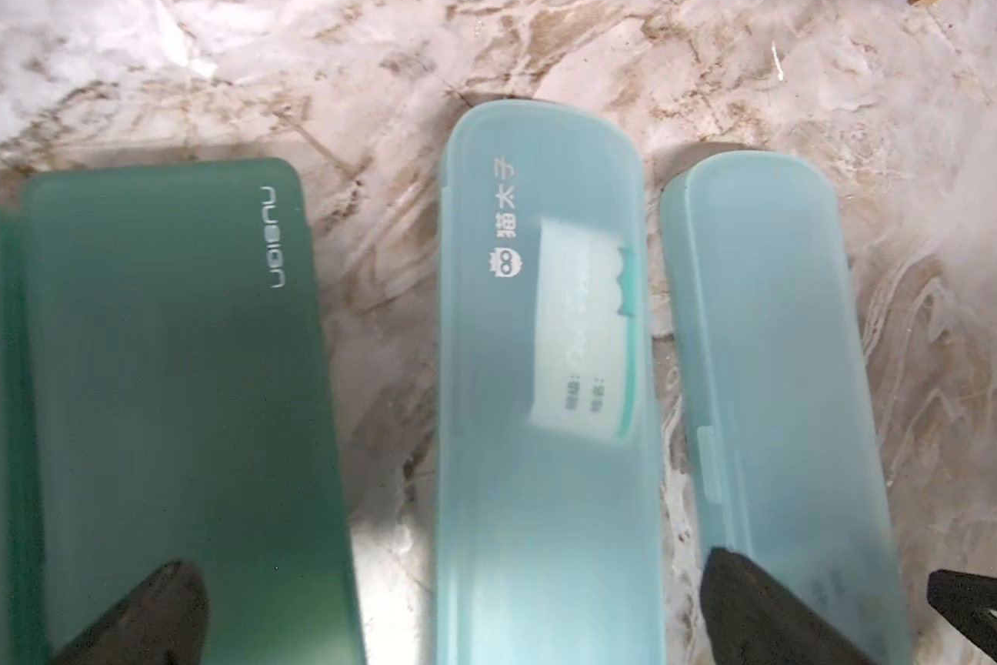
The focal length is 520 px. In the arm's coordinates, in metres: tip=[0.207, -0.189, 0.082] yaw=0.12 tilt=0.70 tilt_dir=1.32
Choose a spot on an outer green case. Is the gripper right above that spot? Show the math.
Outer green case: pixel (188, 452)
Where the gripper would land: (387, 500)
Error right in the picture ≈ -0.054 m
Error up in the picture ≈ 0.018 m
Picture right, in the arm's axes = (cos(yaw), sin(yaw)) = (cos(0.12), sin(0.12)) = (0.993, 0.120)
Picture up, in the arm's axes = (-sin(yaw), cos(yaw)) = (-0.120, 0.993)
Move = error right × picture right + error up × picture up = -0.054 × (0.993, 0.120) + 0.018 × (-0.120, 0.993) = (-0.056, 0.011) m
Target = tip + move = (0.207, -0.189) + (-0.056, 0.011) = (0.151, -0.178) m
Length of the move = √((-0.056)² + 0.011²) = 0.057 m
Lined up (within 0.02 m)? 0.057 ≥ 0.02, so no
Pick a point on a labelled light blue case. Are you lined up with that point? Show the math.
Labelled light blue case: pixel (548, 411)
Where the gripper would land: (387, 500)
Error right in the picture ≈ 0.047 m
Error up in the picture ≈ 0.026 m
Picture right, in the arm's axes = (cos(yaw), sin(yaw)) = (cos(0.12), sin(0.12)) = (0.993, 0.120)
Picture up, in the arm's axes = (-sin(yaw), cos(yaw)) = (-0.120, 0.993)
Move = error right × picture right + error up × picture up = 0.047 × (0.993, 0.120) + 0.026 × (-0.120, 0.993) = (0.044, 0.031) m
Target = tip + move = (0.207, -0.189) + (0.044, 0.031) = (0.251, -0.158) m
Length of the move = √(0.044² + 0.031²) = 0.054 m
Lined up (within 0.02 m)? 0.054 ≥ 0.02, so no
